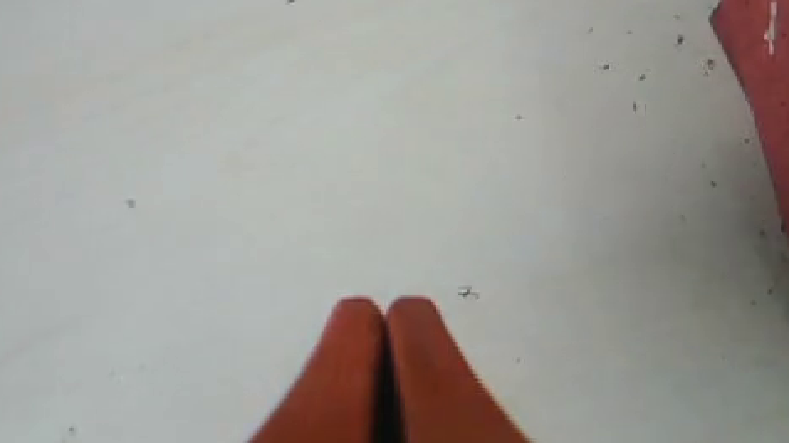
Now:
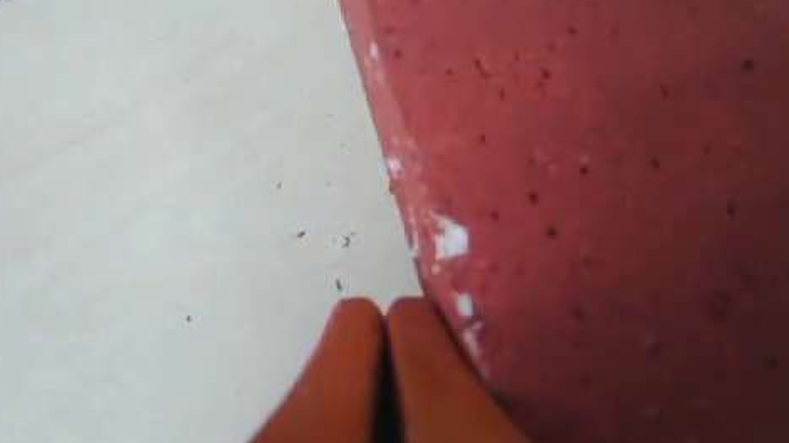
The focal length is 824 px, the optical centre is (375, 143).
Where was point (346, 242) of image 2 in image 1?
[642, 76]
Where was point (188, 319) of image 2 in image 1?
[516, 121]
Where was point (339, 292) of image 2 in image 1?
[636, 114]
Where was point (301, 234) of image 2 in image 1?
[606, 66]
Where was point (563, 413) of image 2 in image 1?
out of view
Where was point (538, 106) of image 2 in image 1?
out of view
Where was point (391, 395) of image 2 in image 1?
on the gripper
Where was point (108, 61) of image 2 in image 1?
out of view
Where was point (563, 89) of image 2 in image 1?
out of view
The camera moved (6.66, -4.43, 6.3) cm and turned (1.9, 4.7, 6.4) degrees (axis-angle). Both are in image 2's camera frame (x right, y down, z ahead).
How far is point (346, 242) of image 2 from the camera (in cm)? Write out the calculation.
In image 1: (642, 76)
Lens distortion: small
Without the rotation = (642, 76) rotated by (-1.9, -4.7, -6.4) degrees = (561, 80)
Parallax in x = 561 - 346 = 215 px
Pixels from centre = 561 - 375 = 186 px
Depth = (focal length * move right - pixels from centre * move ahead) / parallax = (824 * 6.66 - 186 * 6.3) / 215 = (5487.84 - 1171.8) / 215 = 4316.04 / 215 = 20.1 cm
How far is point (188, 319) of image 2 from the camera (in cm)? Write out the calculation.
In image 1: (516, 121)
Lens distortion: small
Without the rotation = (516, 121) rotated by (-1.9, -4.7, -6.4) degrees = (446, 137)
Parallax in x = 446 - 188 = 258 px
Pixels from centre = 446 - 375 = 71 px
Depth = (focal length * move right - pixels from centre * move ahead) / parallax = (824 * 6.66 - 71 * 6.3) / 258 = (5487.84 - 447.3) / 258 = 5040.54 / 258 = 19.5 cm
